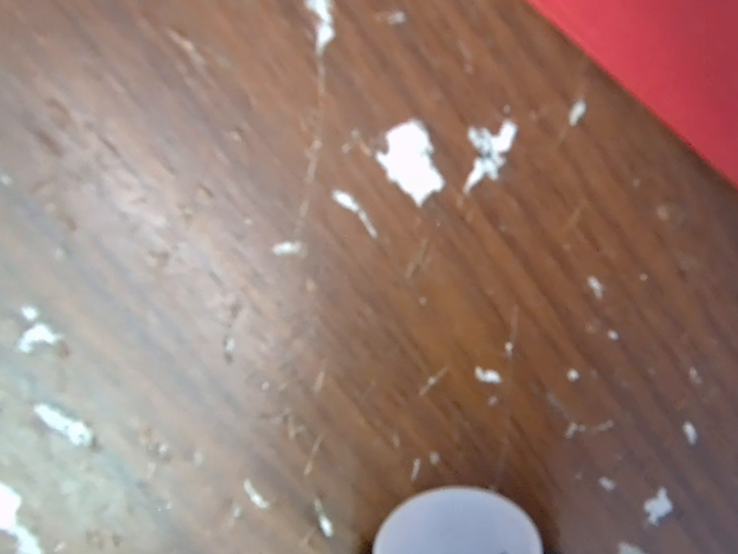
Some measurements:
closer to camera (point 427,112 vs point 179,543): point 427,112
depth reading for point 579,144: 7.7 centimetres
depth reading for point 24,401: 9.4 centimetres
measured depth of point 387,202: 8.1 centimetres
